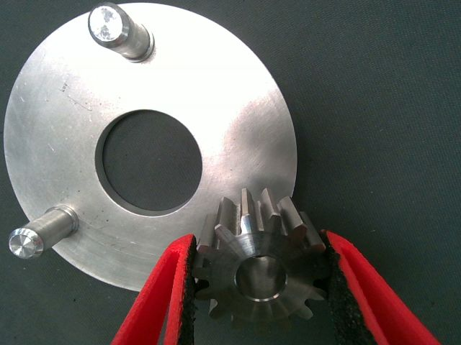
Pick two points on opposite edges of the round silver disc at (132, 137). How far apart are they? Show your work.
Physical span: about 13.0 cm
Endpoints: (22, 206), (257, 59)
Span in pixels = sqrt((257 - 22)^2 + (206 - 59)^2) = 277 px
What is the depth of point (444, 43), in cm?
12.0
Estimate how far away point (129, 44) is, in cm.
9.9
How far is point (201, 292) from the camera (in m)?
0.08
